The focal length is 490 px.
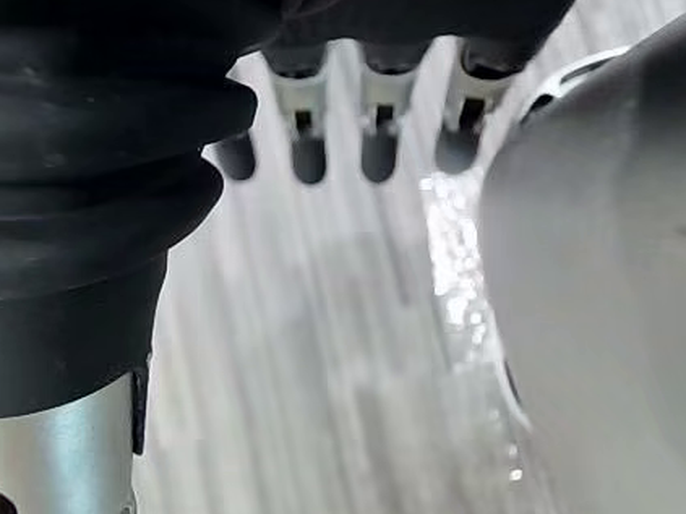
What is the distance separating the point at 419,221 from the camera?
0.567 meters

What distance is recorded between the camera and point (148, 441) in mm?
707

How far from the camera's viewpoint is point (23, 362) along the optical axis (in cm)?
7.1

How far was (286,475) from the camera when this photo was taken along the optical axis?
64.0 cm

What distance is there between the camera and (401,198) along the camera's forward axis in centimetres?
57.2

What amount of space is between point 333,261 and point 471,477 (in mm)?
285

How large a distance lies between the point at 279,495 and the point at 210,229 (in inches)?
14.01

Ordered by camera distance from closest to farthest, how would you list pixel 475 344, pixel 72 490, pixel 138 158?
pixel 138 158 < pixel 72 490 < pixel 475 344

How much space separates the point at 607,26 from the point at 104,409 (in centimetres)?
68.7

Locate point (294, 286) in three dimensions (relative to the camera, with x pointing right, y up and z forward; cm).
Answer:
(-6.1, -3.7, 62.0)

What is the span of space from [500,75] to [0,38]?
11.8 centimetres

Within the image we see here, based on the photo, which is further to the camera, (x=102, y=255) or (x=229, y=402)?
(x=229, y=402)

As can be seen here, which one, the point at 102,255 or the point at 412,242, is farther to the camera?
the point at 412,242

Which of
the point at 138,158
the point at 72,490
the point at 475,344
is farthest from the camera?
the point at 475,344

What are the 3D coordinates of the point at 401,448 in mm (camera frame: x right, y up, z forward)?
(68, -222, 591)

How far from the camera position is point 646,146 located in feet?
0.515

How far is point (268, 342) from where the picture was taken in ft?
2.087

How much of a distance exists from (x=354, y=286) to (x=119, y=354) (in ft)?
1.698

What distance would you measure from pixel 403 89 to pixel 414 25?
0.186 feet

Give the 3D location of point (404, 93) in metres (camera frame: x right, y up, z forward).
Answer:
(0.020, 0.052, 0.154)

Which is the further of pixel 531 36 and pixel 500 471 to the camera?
pixel 500 471

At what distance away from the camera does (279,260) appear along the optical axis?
624 mm

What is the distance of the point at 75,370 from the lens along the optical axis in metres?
0.076
